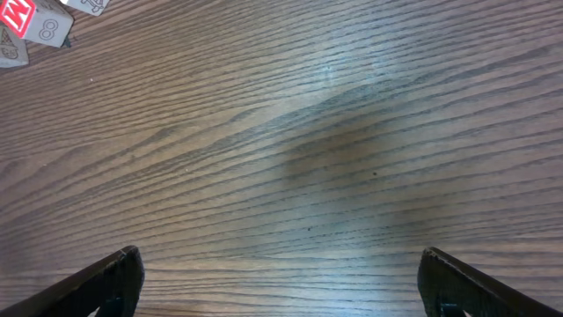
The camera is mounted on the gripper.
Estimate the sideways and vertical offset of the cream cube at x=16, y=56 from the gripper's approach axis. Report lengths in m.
left 0.240 m, up 0.047 m
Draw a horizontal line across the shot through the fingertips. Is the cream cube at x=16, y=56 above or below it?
above
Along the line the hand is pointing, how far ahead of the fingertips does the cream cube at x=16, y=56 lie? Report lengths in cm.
19.8 cm
